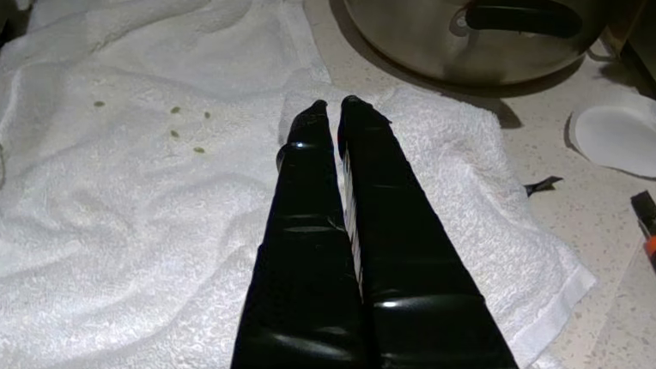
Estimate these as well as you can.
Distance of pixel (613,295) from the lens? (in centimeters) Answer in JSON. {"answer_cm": 36.7}
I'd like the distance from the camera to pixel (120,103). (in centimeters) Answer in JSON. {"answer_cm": 42.7}
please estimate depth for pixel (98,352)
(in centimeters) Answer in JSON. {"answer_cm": 30.5}
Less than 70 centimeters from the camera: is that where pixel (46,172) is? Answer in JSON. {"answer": true}
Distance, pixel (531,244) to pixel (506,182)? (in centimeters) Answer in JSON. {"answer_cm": 3.8}
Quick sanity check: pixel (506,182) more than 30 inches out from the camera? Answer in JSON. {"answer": false}
